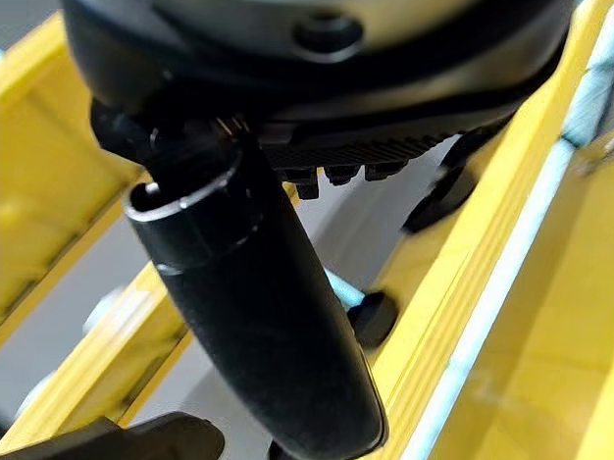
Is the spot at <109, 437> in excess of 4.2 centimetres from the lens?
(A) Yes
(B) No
(A) Yes
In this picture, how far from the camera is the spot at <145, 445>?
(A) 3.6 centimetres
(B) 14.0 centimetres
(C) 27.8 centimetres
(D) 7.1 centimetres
(D) 7.1 centimetres
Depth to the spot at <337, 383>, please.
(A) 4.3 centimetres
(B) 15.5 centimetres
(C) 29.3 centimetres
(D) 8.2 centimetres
(D) 8.2 centimetres
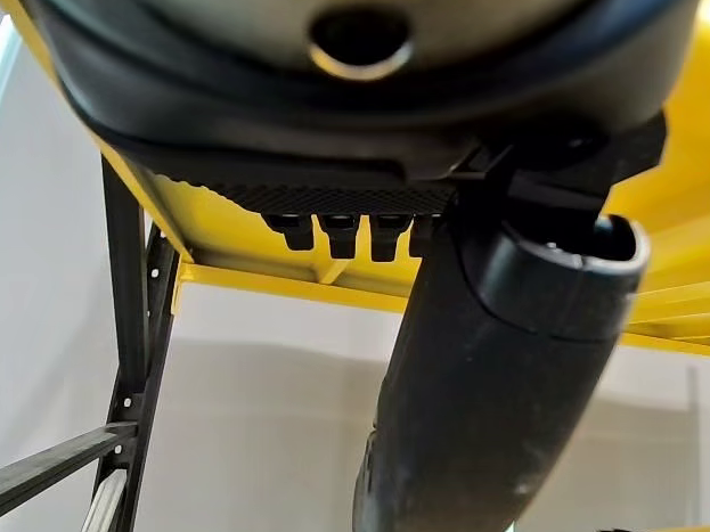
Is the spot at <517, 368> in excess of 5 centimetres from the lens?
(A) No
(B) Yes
(B) Yes
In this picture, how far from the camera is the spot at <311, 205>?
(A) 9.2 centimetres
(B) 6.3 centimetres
(A) 9.2 centimetres
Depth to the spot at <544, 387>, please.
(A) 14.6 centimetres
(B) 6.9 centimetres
(B) 6.9 centimetres
